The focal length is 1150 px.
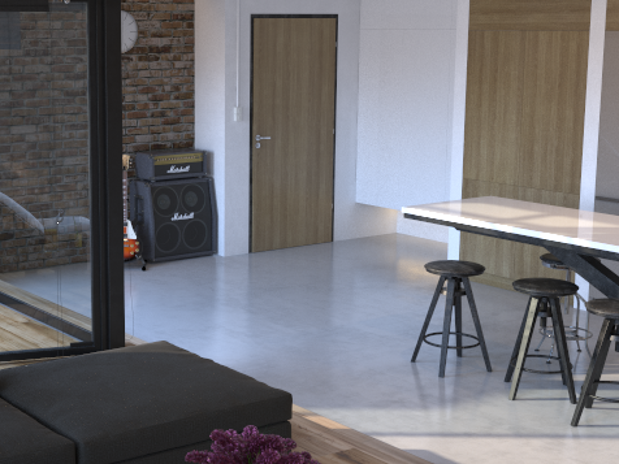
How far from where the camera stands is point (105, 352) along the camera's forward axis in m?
5.19

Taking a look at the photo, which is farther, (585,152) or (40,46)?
(585,152)

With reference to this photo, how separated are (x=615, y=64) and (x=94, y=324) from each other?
4.08m

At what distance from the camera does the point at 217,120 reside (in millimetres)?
10115

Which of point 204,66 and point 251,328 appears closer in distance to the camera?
point 251,328

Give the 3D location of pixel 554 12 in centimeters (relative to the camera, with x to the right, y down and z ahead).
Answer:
(174, -158, 853)

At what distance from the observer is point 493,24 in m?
8.96

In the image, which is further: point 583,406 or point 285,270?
point 285,270

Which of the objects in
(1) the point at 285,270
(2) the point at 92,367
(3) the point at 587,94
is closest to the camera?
(2) the point at 92,367

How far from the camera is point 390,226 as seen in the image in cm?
1153

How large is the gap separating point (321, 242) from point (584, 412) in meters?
4.87

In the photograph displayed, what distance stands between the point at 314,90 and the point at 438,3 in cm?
136

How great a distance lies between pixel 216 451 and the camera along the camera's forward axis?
341 centimetres

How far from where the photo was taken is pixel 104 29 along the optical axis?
621 centimetres

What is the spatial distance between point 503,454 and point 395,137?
5.32m

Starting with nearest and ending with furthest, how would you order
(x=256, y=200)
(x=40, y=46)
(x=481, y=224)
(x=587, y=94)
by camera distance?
(x=40, y=46)
(x=481, y=224)
(x=587, y=94)
(x=256, y=200)

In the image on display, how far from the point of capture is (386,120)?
35.2 feet

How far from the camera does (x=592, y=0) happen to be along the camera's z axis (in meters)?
8.28

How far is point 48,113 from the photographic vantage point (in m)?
6.20

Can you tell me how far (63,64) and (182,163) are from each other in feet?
12.6

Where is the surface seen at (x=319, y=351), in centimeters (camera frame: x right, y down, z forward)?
(6, 76, 736)

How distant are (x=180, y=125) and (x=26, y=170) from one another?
4.15 meters

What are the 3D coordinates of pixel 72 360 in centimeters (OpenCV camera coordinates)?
(-106, 57, 506)
